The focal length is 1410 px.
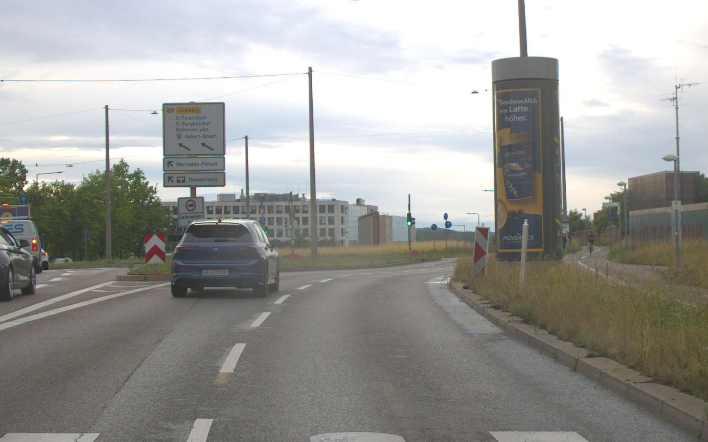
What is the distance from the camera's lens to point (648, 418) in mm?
10553

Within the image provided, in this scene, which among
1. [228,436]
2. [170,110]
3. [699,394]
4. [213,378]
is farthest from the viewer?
[170,110]

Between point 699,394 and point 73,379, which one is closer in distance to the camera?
point 699,394

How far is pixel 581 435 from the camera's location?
9842 millimetres

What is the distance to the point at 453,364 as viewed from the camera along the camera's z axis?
14.5m

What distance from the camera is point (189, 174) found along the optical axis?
4787cm

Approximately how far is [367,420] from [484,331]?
883 cm

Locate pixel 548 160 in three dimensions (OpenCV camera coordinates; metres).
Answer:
(4.09, -1.26, 29.69)

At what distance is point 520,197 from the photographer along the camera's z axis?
2985cm

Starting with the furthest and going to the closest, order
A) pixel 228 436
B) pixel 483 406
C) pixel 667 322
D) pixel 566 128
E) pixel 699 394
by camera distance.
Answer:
1. pixel 566 128
2. pixel 667 322
3. pixel 483 406
4. pixel 699 394
5. pixel 228 436

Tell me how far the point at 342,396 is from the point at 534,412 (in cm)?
167

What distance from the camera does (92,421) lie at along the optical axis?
1041 centimetres

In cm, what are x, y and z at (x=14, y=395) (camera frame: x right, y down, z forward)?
(-288, 147, 1197)

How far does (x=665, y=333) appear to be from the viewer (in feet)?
42.9

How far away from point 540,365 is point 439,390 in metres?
2.64

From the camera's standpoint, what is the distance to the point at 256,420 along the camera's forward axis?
415 inches

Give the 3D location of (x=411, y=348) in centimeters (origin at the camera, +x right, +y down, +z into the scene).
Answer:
(67, 147, 1633)

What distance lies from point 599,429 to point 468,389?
2.43 metres

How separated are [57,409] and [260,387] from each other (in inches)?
80.9

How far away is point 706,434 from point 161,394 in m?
4.77

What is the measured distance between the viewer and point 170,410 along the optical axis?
36.0 feet

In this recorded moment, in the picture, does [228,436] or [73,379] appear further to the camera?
[73,379]

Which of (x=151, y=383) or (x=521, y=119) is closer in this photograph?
(x=151, y=383)
